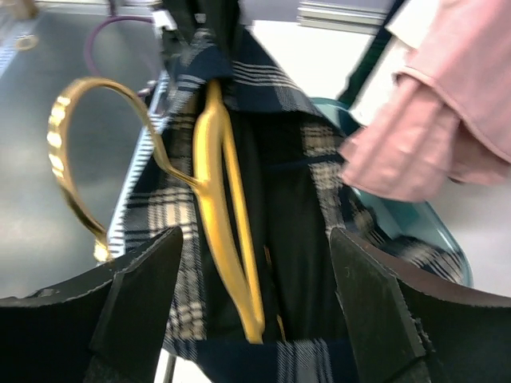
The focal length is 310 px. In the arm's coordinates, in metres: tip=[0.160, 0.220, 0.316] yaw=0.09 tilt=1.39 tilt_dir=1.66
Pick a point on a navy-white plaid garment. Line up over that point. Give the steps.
Navy-white plaid garment: at (160, 201)
Where the gripper would land: (251, 323)
Gap right in the image: about -0.059 m
Gap up in the image: about 0.036 m
Image right, in the arm's axes = (cos(yaw), sin(yaw)) = (cos(0.09), sin(0.09)) = (0.996, 0.090)
Image up, in the arm's axes = (-sin(yaw), cos(yaw)) = (-0.090, 0.996)
Move = gap right * image right + gap up * image up = -0.059 * (0.996, 0.090) + 0.036 * (-0.090, 0.996) = (-0.062, 0.031) m
Goal = tip + move = (0.160, 0.220) + (-0.062, 0.031) = (0.098, 0.251) m
Distance to move = sqrt((-0.062)^2 + 0.031^2) = 0.069 m
Already lined up (within 0.02 m)? 0.069 >= 0.02, so no
